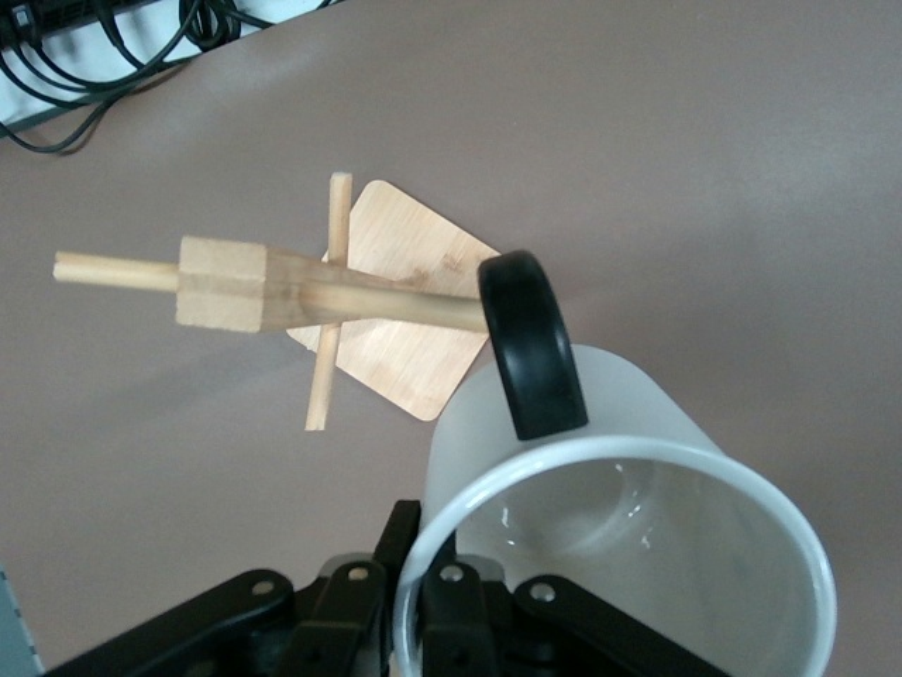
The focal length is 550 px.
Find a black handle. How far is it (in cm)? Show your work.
Location: (527, 330)
Edge pixels: (507, 255), (554, 432)
Span in the image = √((554 − 507)² + (432 − 255)²) = 183 px
Real span ≈ 4.2 cm
Depth = focal length × real span ÷ span in the image = 550 × 4.2 ÷ 183 = 12.6 cm
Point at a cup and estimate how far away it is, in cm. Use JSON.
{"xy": [522, 461], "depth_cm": 11.1}
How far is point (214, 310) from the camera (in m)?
0.151
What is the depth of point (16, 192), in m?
0.506
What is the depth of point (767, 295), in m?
0.473
